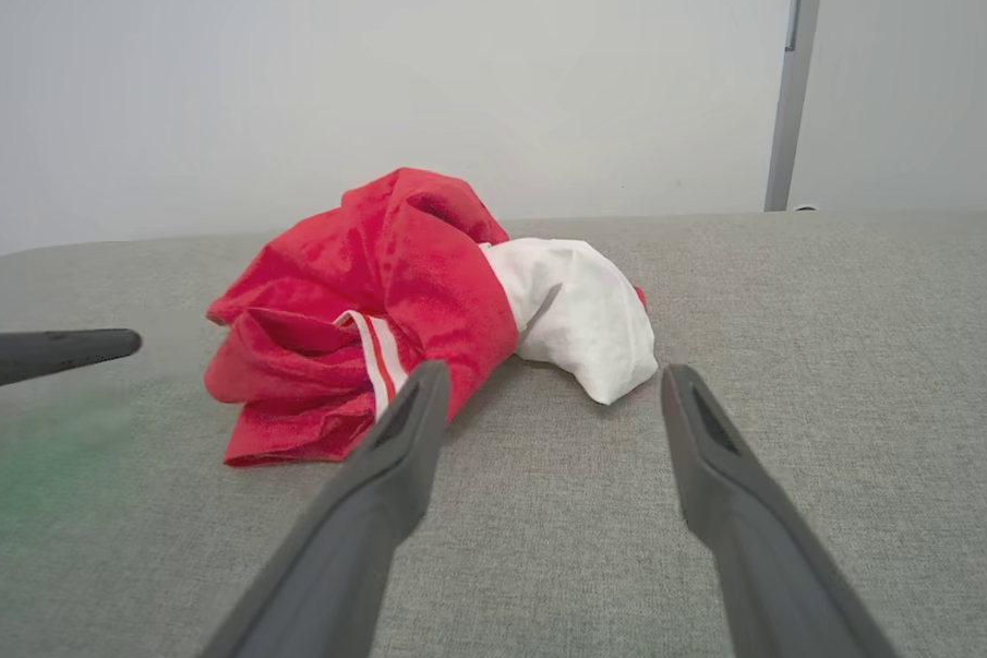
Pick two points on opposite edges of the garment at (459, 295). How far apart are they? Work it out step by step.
Actual span ≈ 17.4 cm
Endpoints: (222, 345), (612, 264)
Span in the image = √((612 - 222)² + (345 - 264)²) = 398 px
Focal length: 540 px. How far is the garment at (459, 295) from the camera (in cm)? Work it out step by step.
Distance from the camera = focal length × actual span / span in the image = 540 × 17.4 / 398 = 23.6 cm
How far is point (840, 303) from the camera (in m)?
0.31
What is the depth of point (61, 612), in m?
0.19
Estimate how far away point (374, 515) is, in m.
0.08
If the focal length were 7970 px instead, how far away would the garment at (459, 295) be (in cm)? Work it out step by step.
Distance from the camera = focal length × actual span / span in the image = 7970 × 17.4 / 398 = 348.4 cm
